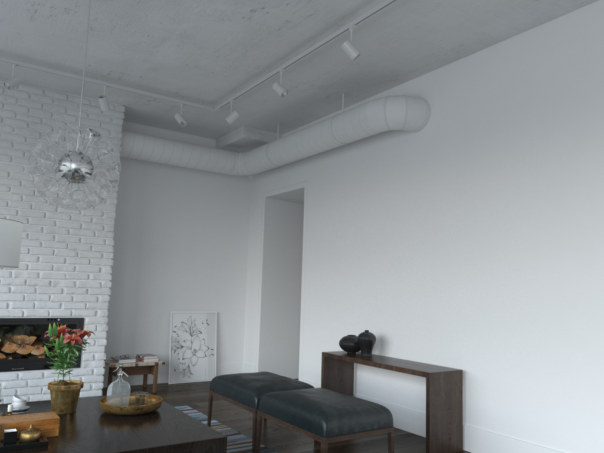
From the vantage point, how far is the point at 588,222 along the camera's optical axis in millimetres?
3473

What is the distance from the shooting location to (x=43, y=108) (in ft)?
17.9

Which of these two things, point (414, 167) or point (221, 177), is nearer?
point (414, 167)

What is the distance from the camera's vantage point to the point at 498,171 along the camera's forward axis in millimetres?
4086

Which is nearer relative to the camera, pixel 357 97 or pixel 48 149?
pixel 48 149

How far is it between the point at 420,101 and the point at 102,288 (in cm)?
380

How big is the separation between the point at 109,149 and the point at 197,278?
369 centimetres

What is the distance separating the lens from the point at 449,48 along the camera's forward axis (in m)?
4.31

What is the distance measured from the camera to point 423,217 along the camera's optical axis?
4.69 meters

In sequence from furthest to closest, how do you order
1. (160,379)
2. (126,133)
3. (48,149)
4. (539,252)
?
(160,379) → (126,133) → (539,252) → (48,149)

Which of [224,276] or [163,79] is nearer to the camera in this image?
[163,79]

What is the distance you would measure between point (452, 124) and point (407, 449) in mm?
2694

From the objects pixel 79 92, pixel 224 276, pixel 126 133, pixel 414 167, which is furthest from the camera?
pixel 224 276

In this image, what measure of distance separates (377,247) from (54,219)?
3.34m

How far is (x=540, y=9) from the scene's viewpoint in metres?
3.70

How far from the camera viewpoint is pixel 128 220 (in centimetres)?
644

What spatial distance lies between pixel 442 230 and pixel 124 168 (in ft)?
13.1

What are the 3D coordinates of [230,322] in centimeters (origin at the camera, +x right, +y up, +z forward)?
(-97, -130, 711)

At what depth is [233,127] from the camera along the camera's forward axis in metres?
6.64

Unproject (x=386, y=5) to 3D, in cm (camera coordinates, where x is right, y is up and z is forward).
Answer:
(58, 151, 357)

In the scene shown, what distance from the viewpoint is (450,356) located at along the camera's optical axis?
14.1 feet

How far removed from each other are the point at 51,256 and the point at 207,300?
2157 millimetres

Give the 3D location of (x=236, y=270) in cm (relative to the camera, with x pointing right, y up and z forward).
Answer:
(-91, -61, 722)
